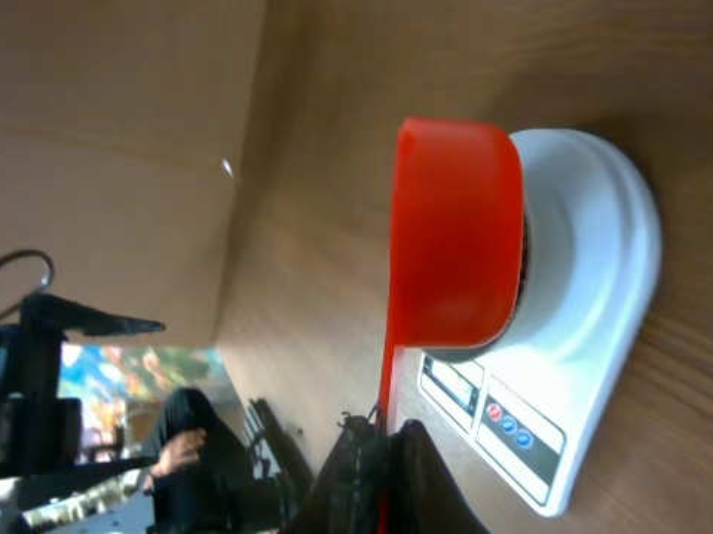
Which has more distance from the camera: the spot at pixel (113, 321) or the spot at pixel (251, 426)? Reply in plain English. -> The spot at pixel (251, 426) is the more distant one.
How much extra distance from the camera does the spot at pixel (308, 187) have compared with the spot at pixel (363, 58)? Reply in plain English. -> 116 millimetres more distance.
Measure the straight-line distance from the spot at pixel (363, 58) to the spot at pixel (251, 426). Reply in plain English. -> It's about 553 millimetres.
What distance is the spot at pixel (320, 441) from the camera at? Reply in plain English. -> The camera is 590 millimetres from the spot at pixel (320, 441).
